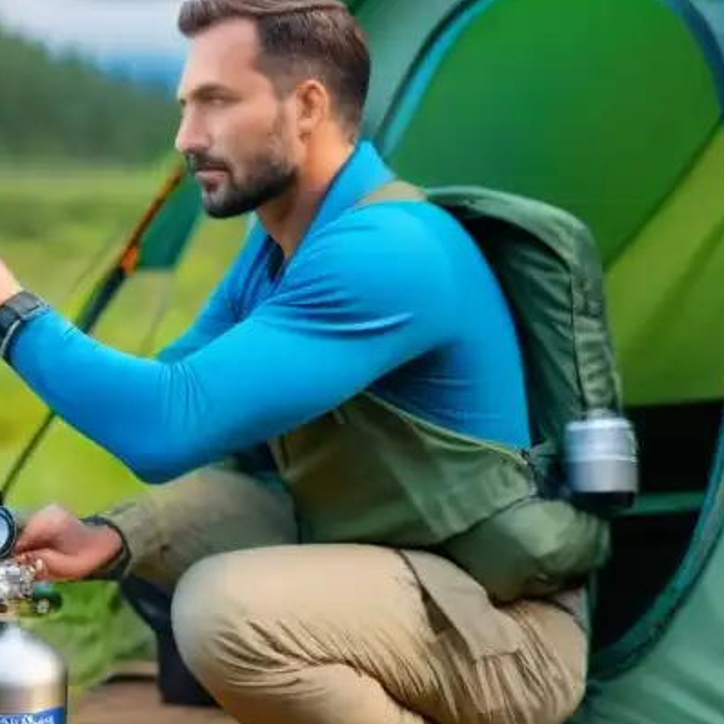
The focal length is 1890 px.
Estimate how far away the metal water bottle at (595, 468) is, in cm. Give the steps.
Endpoints: (600, 409), (600, 514)
True size ≈ 18.3 cm
Apparent size = 514 - 409 = 105 px
Depth = focal length * true size / apparent size = 1890 * 18.3 / 105 = 329.4 cm
